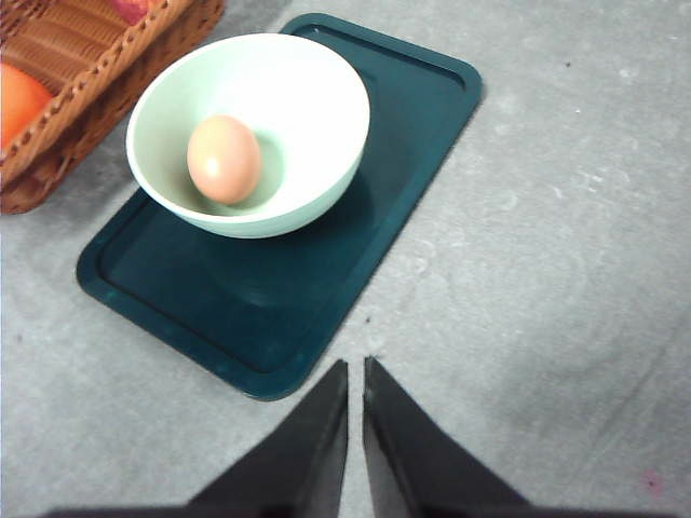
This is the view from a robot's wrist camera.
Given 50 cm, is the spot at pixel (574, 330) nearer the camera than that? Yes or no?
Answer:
Yes
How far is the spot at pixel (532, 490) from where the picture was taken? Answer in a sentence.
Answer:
It's roughly 23.6 cm from the lens.
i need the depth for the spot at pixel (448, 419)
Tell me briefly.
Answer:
About 25.2 cm from the camera.
